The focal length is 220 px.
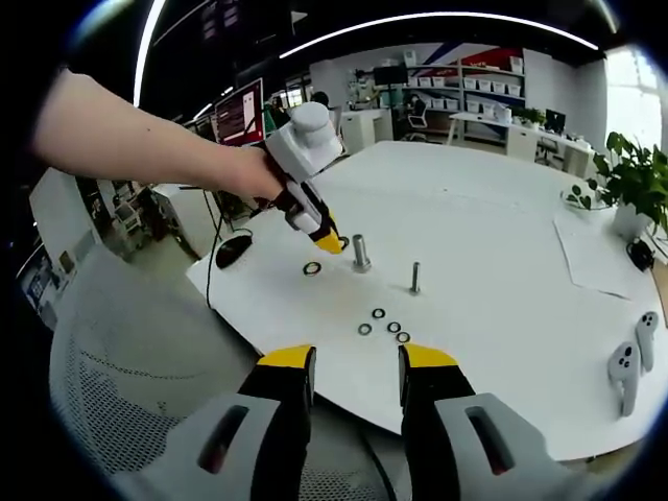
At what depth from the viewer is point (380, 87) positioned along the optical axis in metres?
3.55

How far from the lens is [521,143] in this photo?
184.4 centimetres

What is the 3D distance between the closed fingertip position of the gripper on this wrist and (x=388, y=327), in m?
0.18

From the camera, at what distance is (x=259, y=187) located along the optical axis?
221mm

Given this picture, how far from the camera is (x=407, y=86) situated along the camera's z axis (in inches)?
164.60

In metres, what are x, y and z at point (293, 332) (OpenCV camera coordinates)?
(-0.083, 0.124, 0.306)

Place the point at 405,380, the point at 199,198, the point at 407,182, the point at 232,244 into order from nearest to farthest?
the point at 405,380 < the point at 232,244 < the point at 407,182 < the point at 199,198

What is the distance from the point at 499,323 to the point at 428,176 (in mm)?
544

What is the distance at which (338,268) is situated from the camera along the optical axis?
0.40 metres

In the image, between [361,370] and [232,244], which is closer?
[361,370]

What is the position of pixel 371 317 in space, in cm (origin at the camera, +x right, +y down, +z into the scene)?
(3.2, 9.8, 30.7)

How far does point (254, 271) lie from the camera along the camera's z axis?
43.0 centimetres

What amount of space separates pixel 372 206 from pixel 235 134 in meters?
0.61

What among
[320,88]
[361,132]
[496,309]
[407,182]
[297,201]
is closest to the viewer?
[297,201]

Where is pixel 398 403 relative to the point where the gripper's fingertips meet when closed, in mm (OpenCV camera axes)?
(45, 122, 77)

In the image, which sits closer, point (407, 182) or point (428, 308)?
point (428, 308)

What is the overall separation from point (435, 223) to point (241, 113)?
2.475ft

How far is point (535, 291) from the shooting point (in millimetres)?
270

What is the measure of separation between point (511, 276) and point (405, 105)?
4845 millimetres

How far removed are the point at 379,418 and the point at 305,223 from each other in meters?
0.24

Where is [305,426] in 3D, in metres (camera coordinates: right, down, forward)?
(-0.017, 0.071, 0.066)

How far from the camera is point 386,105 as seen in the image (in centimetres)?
357.6

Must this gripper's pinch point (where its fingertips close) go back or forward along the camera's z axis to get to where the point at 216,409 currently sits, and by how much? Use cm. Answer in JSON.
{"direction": "back", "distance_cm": 7.9}

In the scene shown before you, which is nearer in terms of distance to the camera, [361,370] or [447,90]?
[361,370]

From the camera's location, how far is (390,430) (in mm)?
179

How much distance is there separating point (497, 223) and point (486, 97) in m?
5.07

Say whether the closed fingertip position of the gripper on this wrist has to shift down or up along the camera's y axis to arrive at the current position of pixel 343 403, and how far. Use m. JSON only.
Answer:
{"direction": "down", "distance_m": 0.126}
